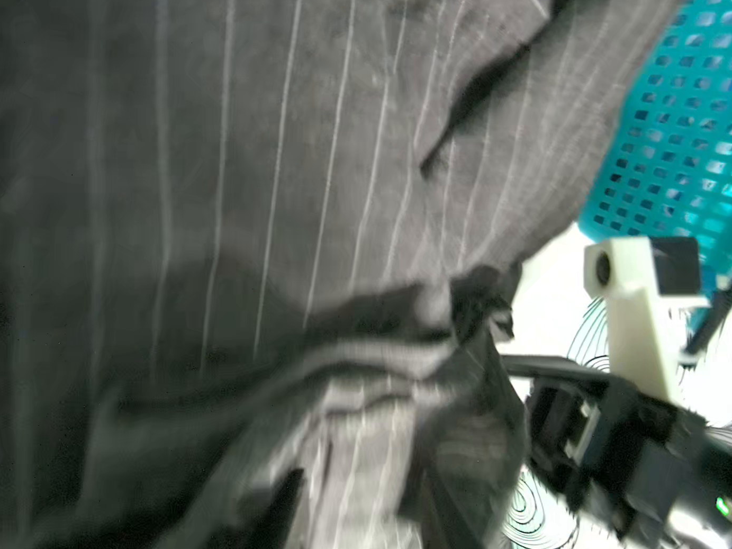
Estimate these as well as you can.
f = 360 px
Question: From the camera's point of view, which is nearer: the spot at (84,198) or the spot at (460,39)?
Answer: The spot at (84,198) is nearer the lens.

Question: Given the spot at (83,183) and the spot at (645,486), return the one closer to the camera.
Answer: It looks like the spot at (83,183) is nearer.

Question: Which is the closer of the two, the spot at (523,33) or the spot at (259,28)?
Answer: The spot at (259,28), it seems.

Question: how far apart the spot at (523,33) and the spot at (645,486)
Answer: 18.2 cm or so.

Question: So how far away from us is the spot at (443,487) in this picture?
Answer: 8.3 cm from the camera.

